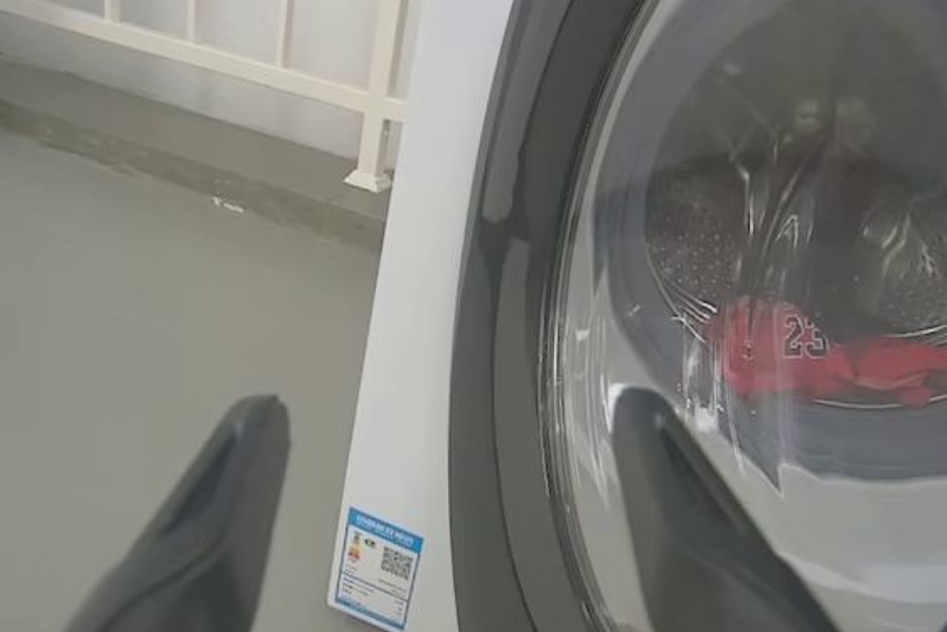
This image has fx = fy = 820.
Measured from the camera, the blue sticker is 70.3cm away.
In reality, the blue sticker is 7.3cm wide.
